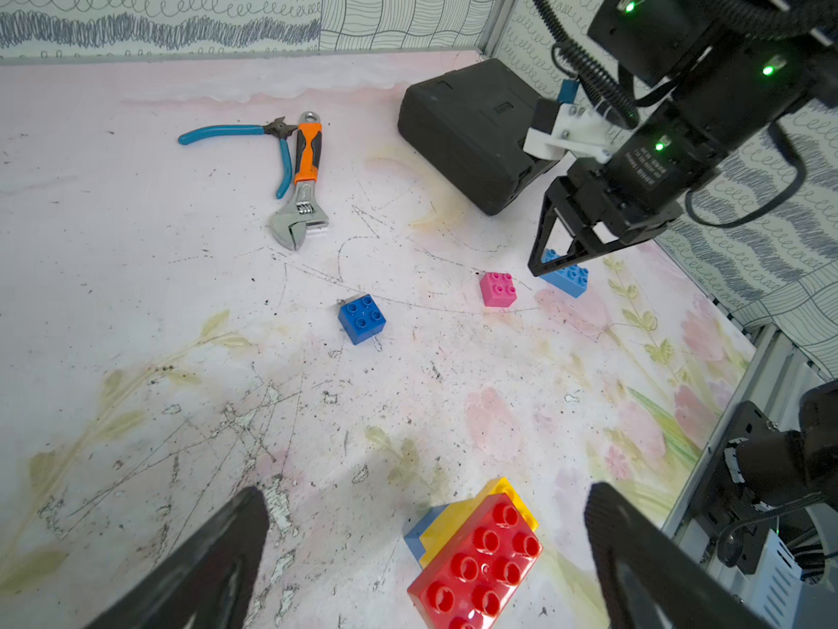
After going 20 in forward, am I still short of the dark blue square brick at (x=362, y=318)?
No
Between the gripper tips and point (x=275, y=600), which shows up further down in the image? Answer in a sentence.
Point (x=275, y=600) is further down in the image.
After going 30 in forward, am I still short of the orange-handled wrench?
No
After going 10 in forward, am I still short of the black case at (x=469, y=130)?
Yes
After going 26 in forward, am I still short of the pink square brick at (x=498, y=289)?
No
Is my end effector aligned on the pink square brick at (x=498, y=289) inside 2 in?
No
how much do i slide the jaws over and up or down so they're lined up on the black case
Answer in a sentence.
Shift it 2.1 in right and 2.8 in up.
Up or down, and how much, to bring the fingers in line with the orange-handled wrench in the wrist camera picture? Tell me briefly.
1.9 in up in the wrist view.
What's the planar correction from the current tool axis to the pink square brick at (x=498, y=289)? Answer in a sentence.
Aligning the claw with the pink square brick at (x=498, y=289) in gripper coordinates takes 3.1 in right and 2.9 in down.
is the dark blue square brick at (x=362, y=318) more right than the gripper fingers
No
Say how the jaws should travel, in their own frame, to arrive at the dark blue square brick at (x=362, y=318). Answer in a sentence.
You'd move 2.3 in left, 2.5 in down and 8.5 in forward.
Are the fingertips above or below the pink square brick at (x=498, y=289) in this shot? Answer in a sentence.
In the shot, the fingertips are below the pink square brick at (x=498, y=289).
